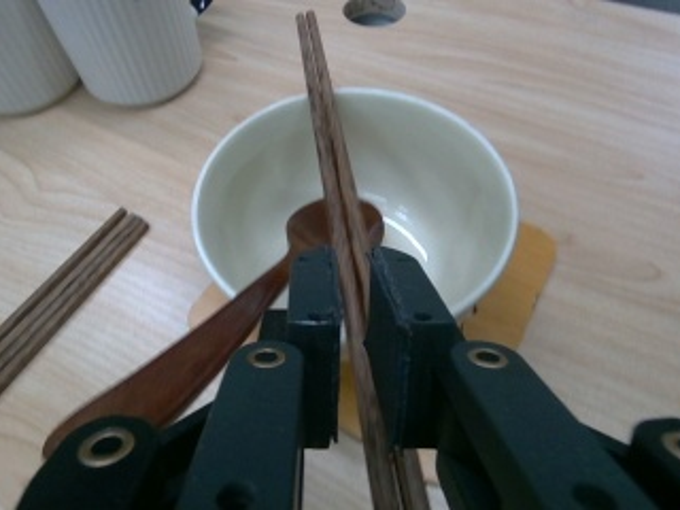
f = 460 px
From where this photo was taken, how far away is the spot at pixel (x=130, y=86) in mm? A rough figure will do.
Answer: The camera is 289 mm from the spot at pixel (x=130, y=86).
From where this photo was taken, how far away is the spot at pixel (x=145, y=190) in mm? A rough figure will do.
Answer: The camera is 267 mm from the spot at pixel (x=145, y=190).
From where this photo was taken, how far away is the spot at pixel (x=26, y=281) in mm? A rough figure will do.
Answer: The camera is 233 mm from the spot at pixel (x=26, y=281).
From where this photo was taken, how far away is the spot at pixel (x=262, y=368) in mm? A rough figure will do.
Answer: The camera is 67 mm from the spot at pixel (x=262, y=368).
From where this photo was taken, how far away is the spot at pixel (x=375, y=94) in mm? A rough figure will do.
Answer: The camera is 205 mm from the spot at pixel (x=375, y=94).
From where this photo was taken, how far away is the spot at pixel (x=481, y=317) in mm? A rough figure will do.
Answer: The camera is 219 mm from the spot at pixel (x=481, y=317).
